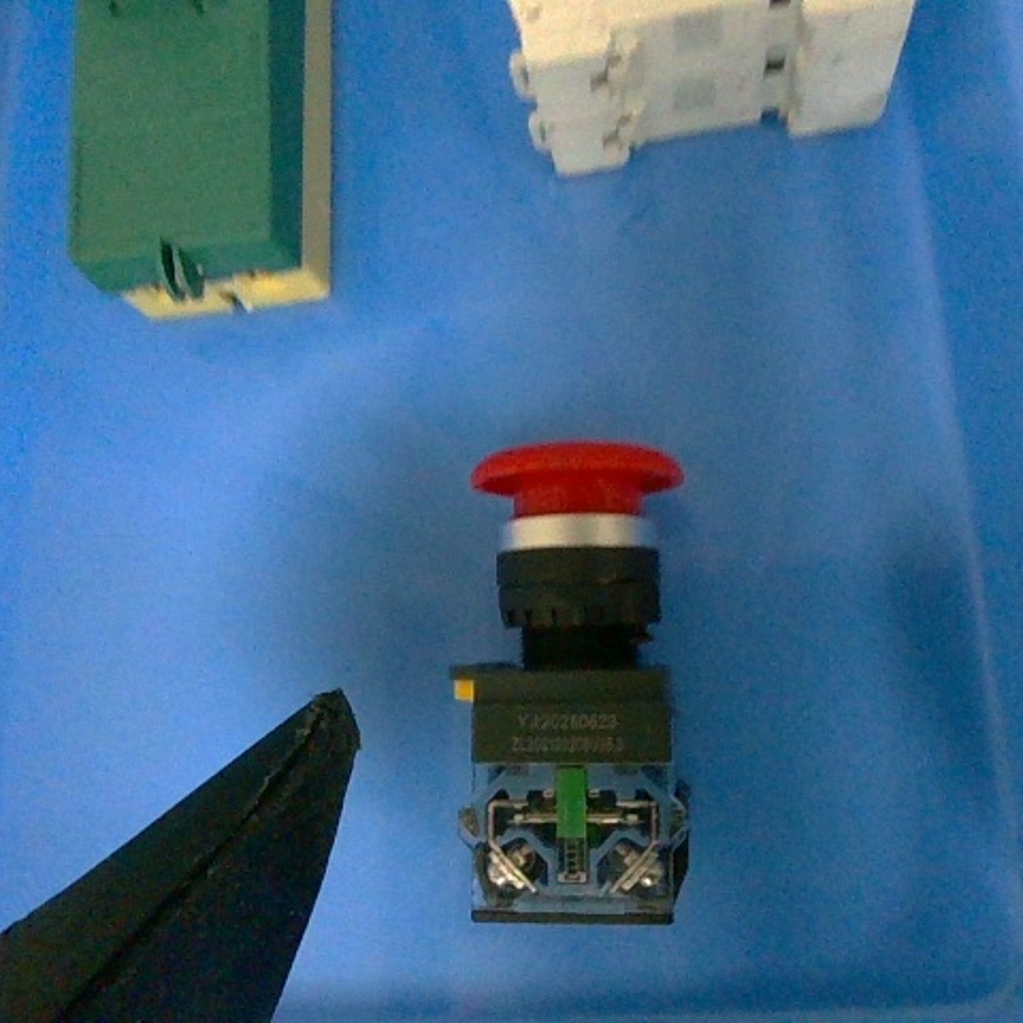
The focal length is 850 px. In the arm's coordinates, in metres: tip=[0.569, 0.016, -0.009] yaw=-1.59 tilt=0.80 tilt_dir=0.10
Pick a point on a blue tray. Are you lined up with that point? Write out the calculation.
Blue tray: pixel (885, 533)
Spot straight below the gripper: (683, 716)
Offset right in the image ≈ 0.039 m
Offset up in the image ≈ 0.038 m
Image right, in the arm's axes = (cos(yaw), sin(yaw)) = (cos(-1.59), sin(-1.59)) = (-0.019, -1.000)
Image up, in the arm's axes = (-sin(yaw), cos(yaw)) = (1.000, -0.019)
Move = offset right × image right + offset up × image up = 0.039 × (-0.019, -1.000) + 0.038 × (1.000, -0.019) = (0.037, -0.040) m
Goal = tip + move = (0.569, 0.016) + (0.037, -0.040) = (0.606, -0.024) m
Length of the move = √(0.037² + (-0.040)²) = 0.054 m
Lined up (within 0.02 m)? 0.054 ≥ 0.02, so no
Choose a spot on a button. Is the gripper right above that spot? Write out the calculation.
Button: pixel (572, 704)
Spot straight below the gripper: (683, 716)
Offset right in the image ≈ -0.017 m
Offset up in the image ≈ 0.002 m
Image right, in the arm's axes = (cos(yaw), sin(yaw)) = (cos(-1.59), sin(-1.59)) = (-0.019, -1.000)
Image up, in the arm's axes = (-sin(yaw), cos(yaw)) = (1.000, -0.019)
Move = offset right × image right + offset up × image up = -0.017 × (-0.019, -1.000) + 0.002 × (1.000, -0.019) = (0.002, 0.017) m
Goal = tip + move = (0.569, 0.016) + (0.002, 0.017) = (0.571, 0.033) m
Length of the move = √(0.002² + 0.017²) = 0.017 m
Lined up (within 0.02 m)? 0.017 < 0.02, so yes
